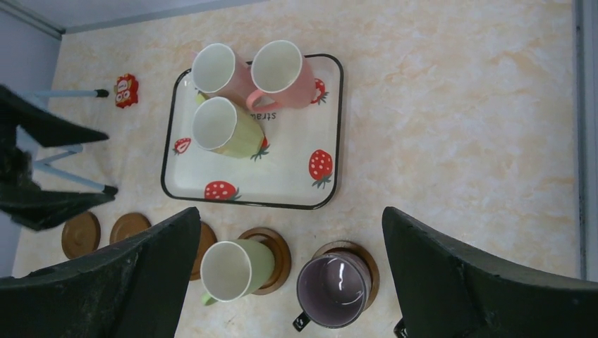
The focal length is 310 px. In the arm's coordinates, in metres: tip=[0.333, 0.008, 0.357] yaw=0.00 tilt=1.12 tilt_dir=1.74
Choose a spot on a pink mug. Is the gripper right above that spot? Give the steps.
Pink mug: pixel (281, 68)
Where the gripper would land: (370, 230)
Error right in the picture: about -0.114 m
Error up in the picture: about 0.246 m
Picture right, in the arm's axes = (cos(yaw), sin(yaw)) = (cos(0.00), sin(0.00)) = (1.000, 0.000)
Picture up, in the arm's axes = (-sin(yaw), cos(yaw)) = (0.000, 1.000)
Move = error right * picture right + error up * picture up = -0.114 * (1.000, 0.000) + 0.246 * (0.000, 1.000) = (-0.114, 0.246) m
New position = tip + move = (0.333, 0.008) + (-0.114, 0.246) = (0.219, 0.254) m
Distance to move = sqrt((-0.114)^2 + 0.246^2) = 0.271 m
Lined up (within 0.02 m)? 0.271 >= 0.02, so no
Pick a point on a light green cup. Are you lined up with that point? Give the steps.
Light green cup: pixel (238, 262)
Where the gripper would land: (370, 230)
Error right in the picture: about -0.192 m
Error up in the picture: about -0.047 m
Picture right, in the arm's axes = (cos(yaw), sin(yaw)) = (cos(0.00), sin(0.00)) = (1.000, 0.000)
Picture up, in the arm's axes = (-sin(yaw), cos(yaw)) = (0.000, 1.000)
Move = error right * picture right + error up * picture up = -0.192 * (1.000, 0.000) + (-0.047) * (0.000, 1.000) = (-0.192, -0.047) m
New position = tip + move = (0.333, 0.008) + (-0.192, -0.047) = (0.141, -0.039) m
Distance to move = sqrt((-0.192)^2 + (-0.047)^2) = 0.198 m
Lined up (within 0.02 m)? 0.198 >= 0.02, so no
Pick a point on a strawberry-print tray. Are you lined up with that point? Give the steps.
Strawberry-print tray: pixel (285, 179)
Where the gripper would land: (370, 230)
Error right in the picture: about -0.139 m
Error up in the picture: about 0.088 m
Picture right, in the arm's axes = (cos(yaw), sin(yaw)) = (cos(0.00), sin(0.00)) = (1.000, 0.000)
Picture up, in the arm's axes = (-sin(yaw), cos(yaw)) = (0.000, 1.000)
Move = error right * picture right + error up * picture up = -0.139 * (1.000, 0.000) + 0.088 * (0.000, 1.000) = (-0.139, 0.088) m
New position = tip + move = (0.333, 0.008) + (-0.139, 0.088) = (0.194, 0.096) m
Distance to move = sqrt((-0.139)^2 + 0.088^2) = 0.165 m
Lined up (within 0.02 m)? 0.165 >= 0.02, so no
